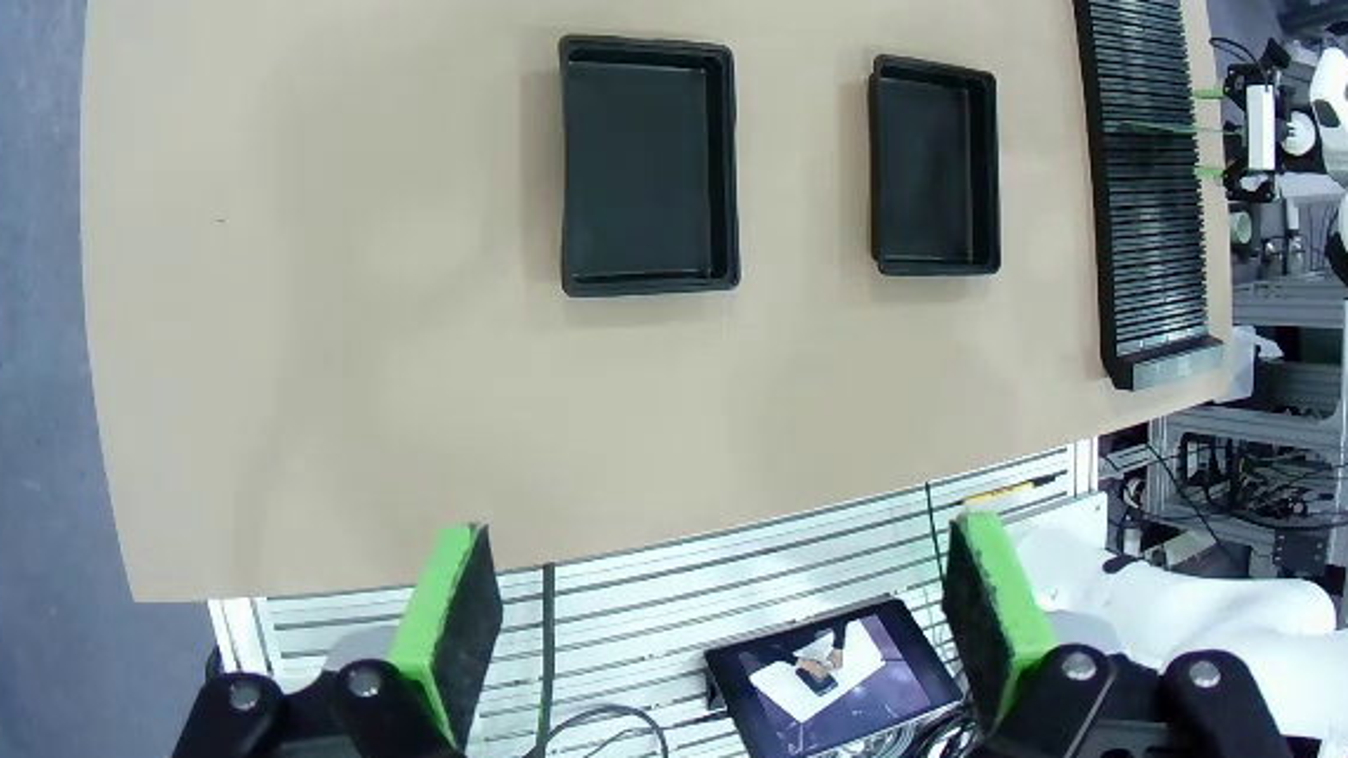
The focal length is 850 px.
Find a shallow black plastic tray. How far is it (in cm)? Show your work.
Pixel: (650, 105)
Edge pixels: (568, 166), (734, 164)
Size in the image = sqrt((734 - 568)^2 + (166 - 164)^2) = 166 px
Actual size ≈ 12.7 cm
Depth = focal length * actual size / size in the image = 850 * 12.7 / 166 = 65.0 cm
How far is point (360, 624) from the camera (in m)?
0.696
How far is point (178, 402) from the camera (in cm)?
51.4
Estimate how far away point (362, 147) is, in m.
0.566
